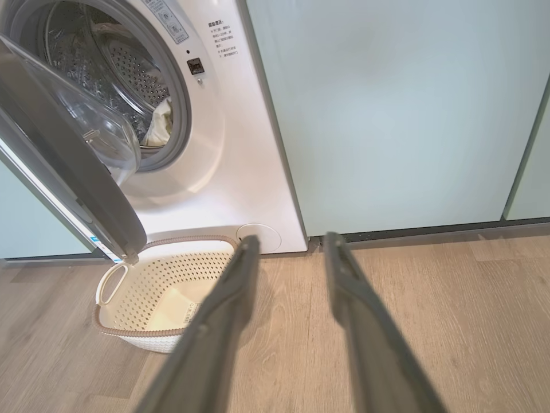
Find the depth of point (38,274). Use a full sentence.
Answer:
The distance between the lens and point (38,274) is 38.3 in.
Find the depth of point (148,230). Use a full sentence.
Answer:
The distance between the lens and point (148,230) is 28.2 in.
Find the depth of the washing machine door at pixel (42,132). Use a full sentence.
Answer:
The distance between the lens and the washing machine door at pixel (42,132) is 10.5 in.
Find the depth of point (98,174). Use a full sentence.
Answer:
The distance between the lens and point (98,174) is 12.4 in.
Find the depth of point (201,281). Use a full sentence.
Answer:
The distance between the lens and point (201,281) is 28.7 in.
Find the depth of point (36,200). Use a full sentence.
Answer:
The distance between the lens and point (36,200) is 27.5 in.
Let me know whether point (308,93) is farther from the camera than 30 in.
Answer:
no
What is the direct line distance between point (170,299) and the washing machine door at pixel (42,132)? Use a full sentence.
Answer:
The washing machine door at pixel (42,132) lies at a distance from point (170,299) of about 21.6 in.
